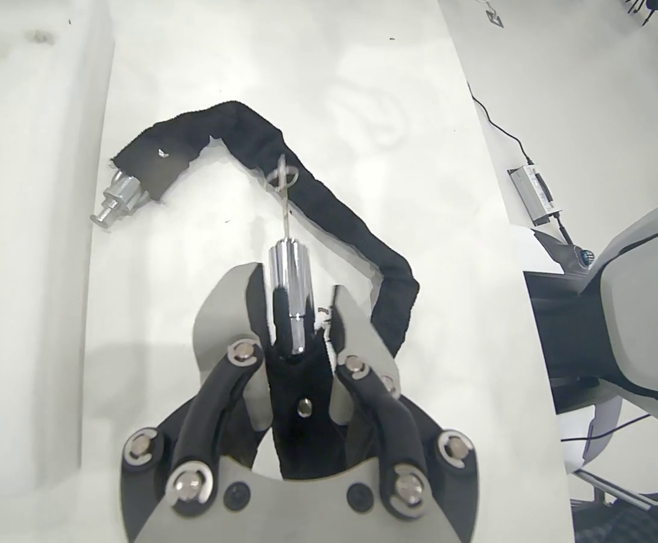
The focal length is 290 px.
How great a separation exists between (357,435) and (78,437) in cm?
14.8

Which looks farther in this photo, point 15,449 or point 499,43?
point 499,43

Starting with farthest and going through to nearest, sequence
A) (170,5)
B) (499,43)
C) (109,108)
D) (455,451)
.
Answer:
(499,43) > (170,5) > (109,108) > (455,451)

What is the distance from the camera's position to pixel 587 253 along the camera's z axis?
86.6cm

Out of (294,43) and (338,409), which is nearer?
(338,409)

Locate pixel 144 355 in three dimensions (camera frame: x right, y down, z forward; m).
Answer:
(-0.104, 0.047, 0.149)

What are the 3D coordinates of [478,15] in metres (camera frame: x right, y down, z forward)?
(0.957, -1.630, 1.907)

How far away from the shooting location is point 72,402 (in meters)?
0.123

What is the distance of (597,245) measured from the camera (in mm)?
1575

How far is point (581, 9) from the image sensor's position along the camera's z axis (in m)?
2.936

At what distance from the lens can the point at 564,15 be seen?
8.587 feet

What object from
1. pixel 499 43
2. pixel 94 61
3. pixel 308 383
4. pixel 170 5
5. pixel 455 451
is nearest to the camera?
pixel 455 451

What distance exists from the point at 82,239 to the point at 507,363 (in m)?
0.319

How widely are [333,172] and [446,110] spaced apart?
180 mm

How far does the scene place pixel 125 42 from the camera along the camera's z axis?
0.214 metres

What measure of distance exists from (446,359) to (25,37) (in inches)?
14.17

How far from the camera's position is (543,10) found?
2.430 metres

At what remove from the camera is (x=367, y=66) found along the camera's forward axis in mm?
310

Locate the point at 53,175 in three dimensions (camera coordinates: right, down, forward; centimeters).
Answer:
(-13.4, -4.8, 12.6)

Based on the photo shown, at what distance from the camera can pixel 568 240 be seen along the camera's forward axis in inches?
56.53

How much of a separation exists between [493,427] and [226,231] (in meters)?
0.246

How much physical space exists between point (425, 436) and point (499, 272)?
0.248 meters

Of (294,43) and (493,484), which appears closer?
(493,484)
